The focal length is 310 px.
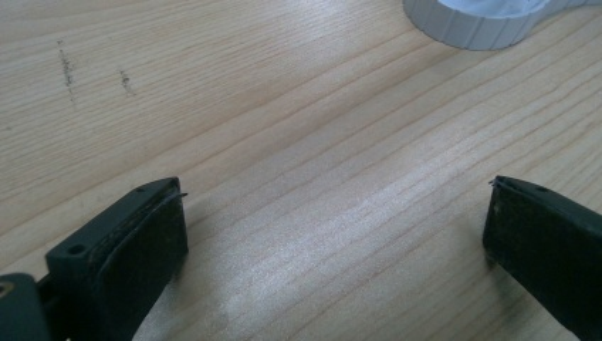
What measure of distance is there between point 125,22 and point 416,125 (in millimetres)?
139

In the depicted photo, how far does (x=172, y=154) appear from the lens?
4.39 inches

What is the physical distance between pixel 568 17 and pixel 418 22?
0.071 m

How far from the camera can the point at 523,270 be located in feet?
0.235

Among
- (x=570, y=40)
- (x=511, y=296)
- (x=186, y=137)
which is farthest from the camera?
(x=570, y=40)

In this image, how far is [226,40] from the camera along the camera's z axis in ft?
0.450

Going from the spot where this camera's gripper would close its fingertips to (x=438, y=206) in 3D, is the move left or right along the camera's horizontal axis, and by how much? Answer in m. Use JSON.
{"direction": "right", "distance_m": 0.036}

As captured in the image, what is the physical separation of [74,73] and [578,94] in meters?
0.207

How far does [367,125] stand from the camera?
11.6cm

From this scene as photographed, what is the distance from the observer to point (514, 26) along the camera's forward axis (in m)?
0.124

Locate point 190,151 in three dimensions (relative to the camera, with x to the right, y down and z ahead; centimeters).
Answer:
(-4.0, -0.7, 11.2)

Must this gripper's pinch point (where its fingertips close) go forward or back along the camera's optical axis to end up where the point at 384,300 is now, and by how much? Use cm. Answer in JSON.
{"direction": "back", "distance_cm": 2.5}

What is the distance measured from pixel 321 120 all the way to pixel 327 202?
0.109ft

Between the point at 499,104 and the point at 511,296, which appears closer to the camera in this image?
the point at 511,296

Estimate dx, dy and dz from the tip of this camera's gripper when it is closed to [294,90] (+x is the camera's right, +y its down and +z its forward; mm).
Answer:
(-12, -40, 10)

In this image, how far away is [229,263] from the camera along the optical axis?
0.309 feet

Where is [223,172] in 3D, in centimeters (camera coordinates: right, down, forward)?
(-2.7, 0.1, 10.8)

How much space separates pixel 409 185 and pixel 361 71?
0.053 m

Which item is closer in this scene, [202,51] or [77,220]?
[77,220]

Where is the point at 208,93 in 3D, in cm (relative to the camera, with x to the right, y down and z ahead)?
(-3.8, -3.1, 12.4)

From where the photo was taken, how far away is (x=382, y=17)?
14.3 cm

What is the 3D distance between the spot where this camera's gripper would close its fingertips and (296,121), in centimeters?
2.9

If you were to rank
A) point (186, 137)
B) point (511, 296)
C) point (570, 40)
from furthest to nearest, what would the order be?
1. point (570, 40)
2. point (186, 137)
3. point (511, 296)

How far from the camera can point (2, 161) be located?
0.110m

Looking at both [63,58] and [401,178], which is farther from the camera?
[63,58]

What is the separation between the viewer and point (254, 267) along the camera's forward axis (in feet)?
0.307

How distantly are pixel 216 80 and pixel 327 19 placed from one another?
60 millimetres
